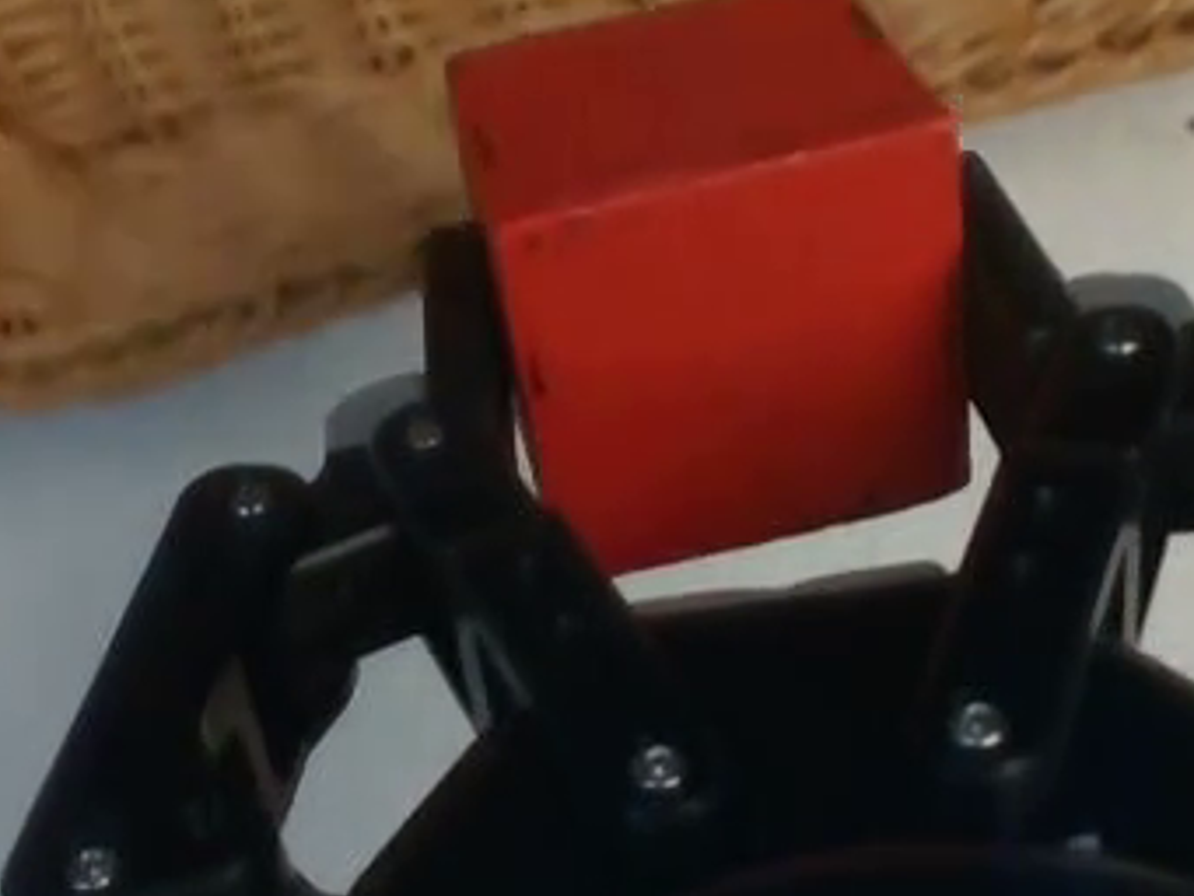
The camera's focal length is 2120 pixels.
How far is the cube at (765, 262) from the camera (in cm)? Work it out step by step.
Actual size: about 4.5 cm
Opposite edges: (504, 322), (964, 217)
Size in the image = sqrt((964 - 504)^2 + (322 - 217)^2) = 472 px
Distance from the camera = focal length * actual size / size in the image = 2120 * 4.5 / 472 = 20.2 cm
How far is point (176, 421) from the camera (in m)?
0.429
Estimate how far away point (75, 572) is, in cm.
43.6
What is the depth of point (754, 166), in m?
0.202
